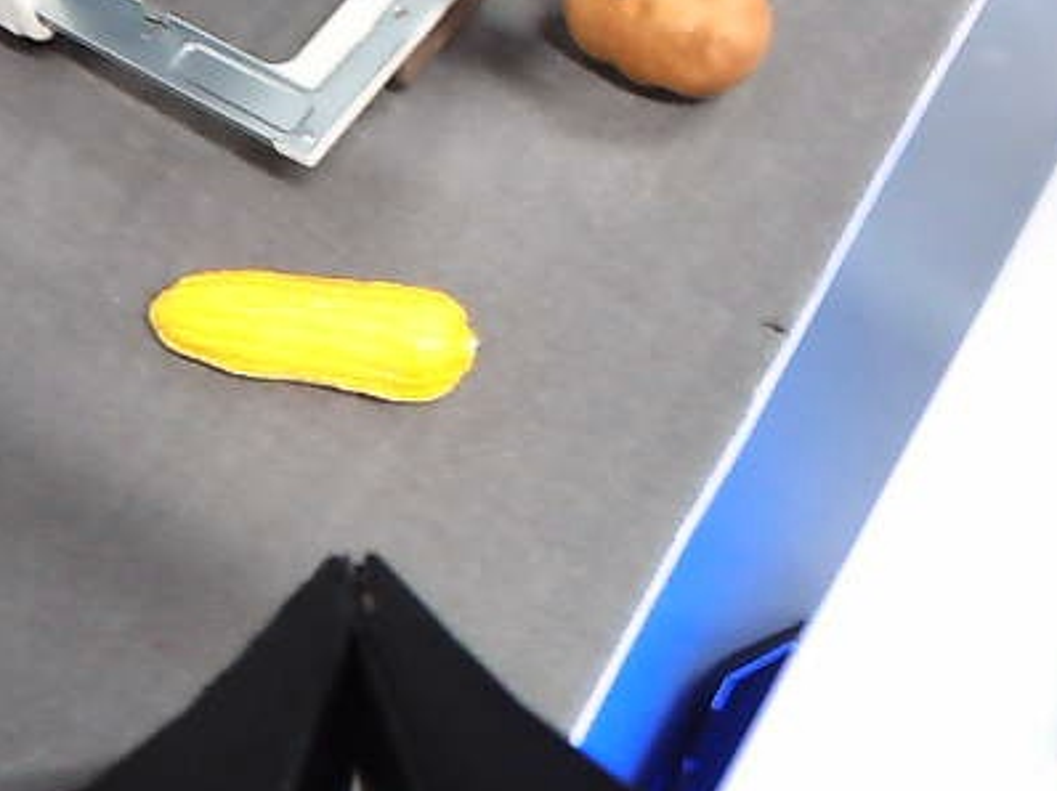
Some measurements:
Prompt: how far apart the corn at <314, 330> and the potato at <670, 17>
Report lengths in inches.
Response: Around 8.1 inches, point to point.

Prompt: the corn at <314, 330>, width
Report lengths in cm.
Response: Around 4.2 centimetres, I'd say.

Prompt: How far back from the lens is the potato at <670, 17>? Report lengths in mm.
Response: Looks like 512 millimetres.

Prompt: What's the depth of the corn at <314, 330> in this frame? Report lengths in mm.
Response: 470 millimetres or so.

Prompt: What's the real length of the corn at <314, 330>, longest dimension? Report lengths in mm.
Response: It's about 137 millimetres long.

